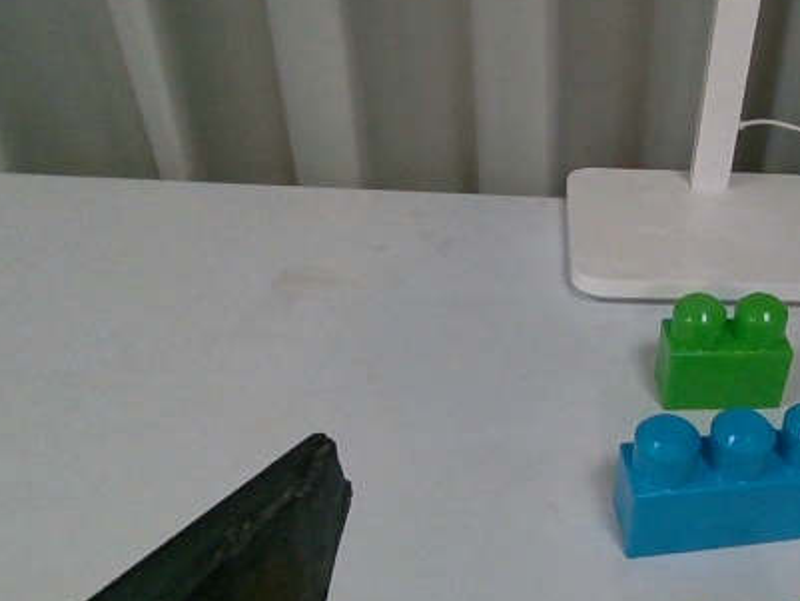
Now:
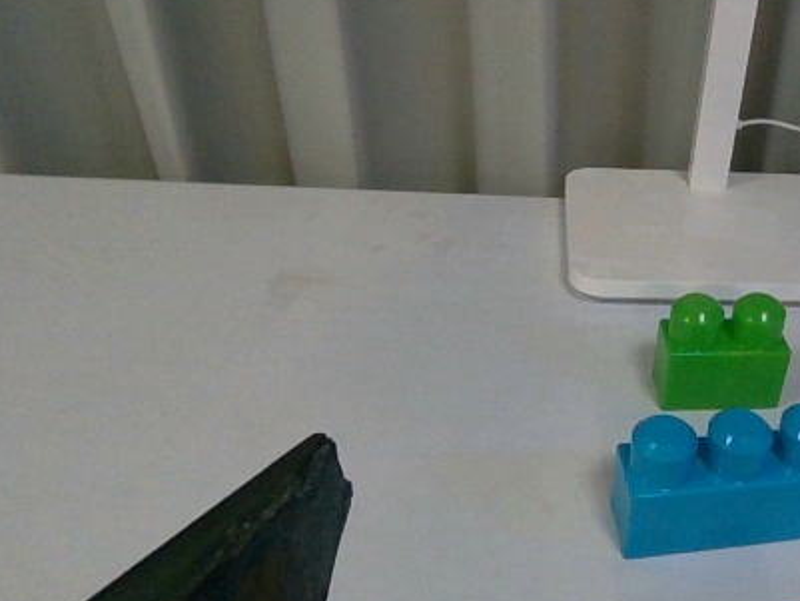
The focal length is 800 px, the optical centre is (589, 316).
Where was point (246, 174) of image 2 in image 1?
[248, 174]
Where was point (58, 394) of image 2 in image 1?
[61, 393]
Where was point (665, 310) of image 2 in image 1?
[667, 310]
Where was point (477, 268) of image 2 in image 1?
[479, 268]
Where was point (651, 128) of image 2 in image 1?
[652, 128]
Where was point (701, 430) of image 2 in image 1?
[703, 429]
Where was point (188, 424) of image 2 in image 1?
[191, 423]
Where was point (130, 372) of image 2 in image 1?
[133, 371]
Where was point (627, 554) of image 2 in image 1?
[629, 552]
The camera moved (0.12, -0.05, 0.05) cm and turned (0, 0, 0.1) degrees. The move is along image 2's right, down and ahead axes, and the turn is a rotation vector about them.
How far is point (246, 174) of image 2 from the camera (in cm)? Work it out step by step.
In image 1: (248, 174)
Lens distortion: small
With the camera's turn undone = (248, 174) rotated by (0, 0, -0.1) degrees = (248, 175)
Shift in x = 248 - 246 = 2 px, too small to triangulate
Estimated depth ≈ 69.8 cm
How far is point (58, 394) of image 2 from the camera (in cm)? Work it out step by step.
In image 1: (61, 393)
Lens distortion: small
With the camera's turn undone = (61, 393) rotated by (0, 0, -0.1) degrees = (61, 394)
Shift in x = 61 - 58 = 3 px, too small to triangulate
Estimated depth ≈ 41.1 cm
